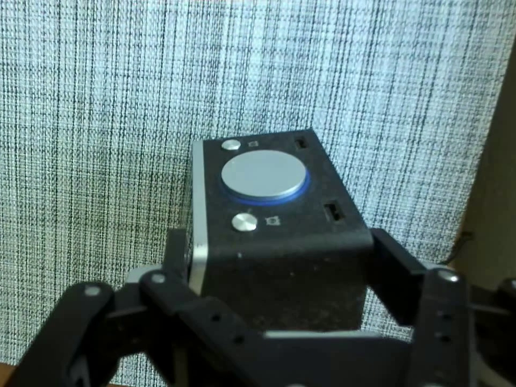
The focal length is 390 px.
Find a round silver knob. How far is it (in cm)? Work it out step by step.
Position in the image: (264, 173)
Edges: (222, 169), (305, 178)
Span in pixels = sqrt((305 - 222)^2 + (178 - 169)^2) = 83 px
Physical span: about 3.7 cm
Depth = focal length * physical span / span in pixels = 390 * 3.7 / 83 = 17.4 cm
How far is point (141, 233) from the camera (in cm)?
27.6
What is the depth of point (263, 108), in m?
0.244
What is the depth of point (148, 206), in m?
0.270
